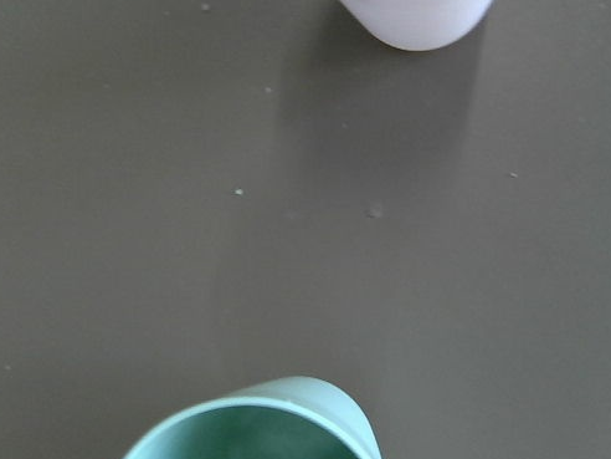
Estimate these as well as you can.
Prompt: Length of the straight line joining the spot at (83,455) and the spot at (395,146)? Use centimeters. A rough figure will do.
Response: approximately 19 centimeters

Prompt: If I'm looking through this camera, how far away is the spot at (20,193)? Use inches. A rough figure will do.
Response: approximately 11 inches

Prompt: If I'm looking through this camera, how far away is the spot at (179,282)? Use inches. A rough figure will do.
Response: approximately 10 inches

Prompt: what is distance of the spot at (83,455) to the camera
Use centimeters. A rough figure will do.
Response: approximately 27 centimeters

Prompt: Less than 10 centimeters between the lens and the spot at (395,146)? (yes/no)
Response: no

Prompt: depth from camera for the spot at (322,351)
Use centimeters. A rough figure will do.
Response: approximately 24 centimeters

